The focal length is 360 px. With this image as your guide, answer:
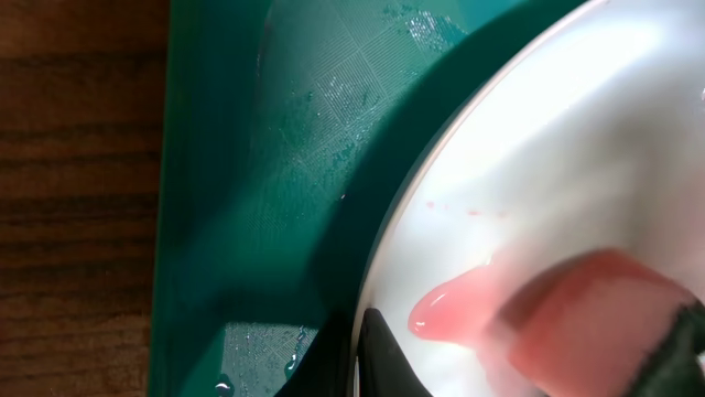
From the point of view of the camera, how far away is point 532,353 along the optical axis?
10.3cm

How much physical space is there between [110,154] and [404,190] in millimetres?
67

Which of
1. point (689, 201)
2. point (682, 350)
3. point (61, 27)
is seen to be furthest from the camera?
point (689, 201)

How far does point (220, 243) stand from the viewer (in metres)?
0.086

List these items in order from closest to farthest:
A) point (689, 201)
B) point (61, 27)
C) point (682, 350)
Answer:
point (61, 27), point (682, 350), point (689, 201)

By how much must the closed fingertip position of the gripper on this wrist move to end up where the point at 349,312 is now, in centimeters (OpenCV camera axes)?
(0.0, -0.2, 0.5)

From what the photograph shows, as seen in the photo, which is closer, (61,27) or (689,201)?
(61,27)

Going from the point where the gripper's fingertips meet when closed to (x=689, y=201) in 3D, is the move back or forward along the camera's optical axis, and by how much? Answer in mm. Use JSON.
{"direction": "forward", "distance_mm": 22}

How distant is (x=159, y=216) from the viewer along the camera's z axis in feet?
0.269

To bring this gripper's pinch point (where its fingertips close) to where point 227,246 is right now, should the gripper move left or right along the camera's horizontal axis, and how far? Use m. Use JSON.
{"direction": "left", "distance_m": 0.030}

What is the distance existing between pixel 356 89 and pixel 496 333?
3.31 inches

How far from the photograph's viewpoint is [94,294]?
84mm

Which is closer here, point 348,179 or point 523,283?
point 348,179

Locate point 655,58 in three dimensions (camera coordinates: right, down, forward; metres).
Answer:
(0.081, -0.038, 0.095)

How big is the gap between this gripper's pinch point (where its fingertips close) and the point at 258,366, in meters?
0.029

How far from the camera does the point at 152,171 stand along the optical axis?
3.11 inches

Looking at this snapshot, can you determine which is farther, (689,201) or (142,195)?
(689,201)

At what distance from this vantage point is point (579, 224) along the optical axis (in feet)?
0.359

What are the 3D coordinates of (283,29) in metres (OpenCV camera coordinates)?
(-0.015, -0.036, 0.076)

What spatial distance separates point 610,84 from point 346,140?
7.3 cm

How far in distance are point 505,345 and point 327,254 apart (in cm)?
6.4

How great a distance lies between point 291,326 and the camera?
0.098 m

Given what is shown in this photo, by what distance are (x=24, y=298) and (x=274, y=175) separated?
0.205 ft

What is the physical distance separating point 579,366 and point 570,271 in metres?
0.030

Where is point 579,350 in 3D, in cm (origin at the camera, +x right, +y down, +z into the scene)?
(6.2, 4.1, 9.8)

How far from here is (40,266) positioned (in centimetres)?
7.9

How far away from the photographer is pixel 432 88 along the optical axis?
0.285ft
